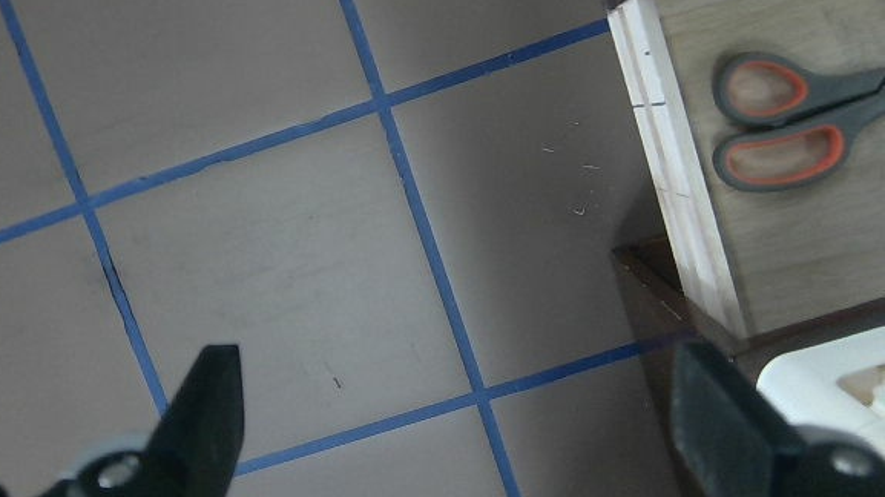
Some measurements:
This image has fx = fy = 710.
The handle at column 798, row 154, relative to the gripper: left side or right side? Reply in plain English.
Right, as far as I can tell.
Give the up/down error between the gripper's forward axis and the handle at column 798, row 154, measured in the wrist camera view. Reply in plain English.
The handle at column 798, row 154 is 3.3 cm up.
The handle at column 798, row 154 — depth? Reply in plain English.
I'd estimate 39.1 cm.
